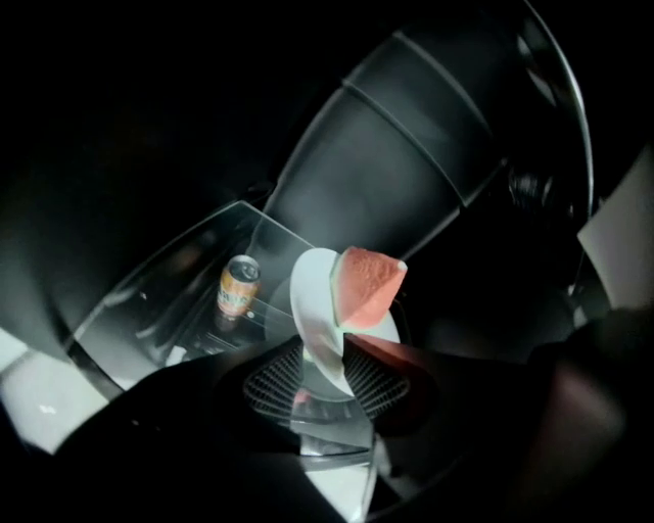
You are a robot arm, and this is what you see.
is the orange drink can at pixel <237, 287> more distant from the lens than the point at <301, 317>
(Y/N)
Y

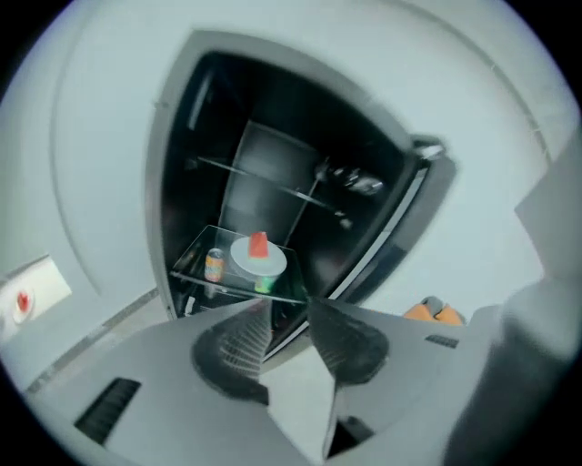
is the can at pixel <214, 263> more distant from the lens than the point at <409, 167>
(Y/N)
Y

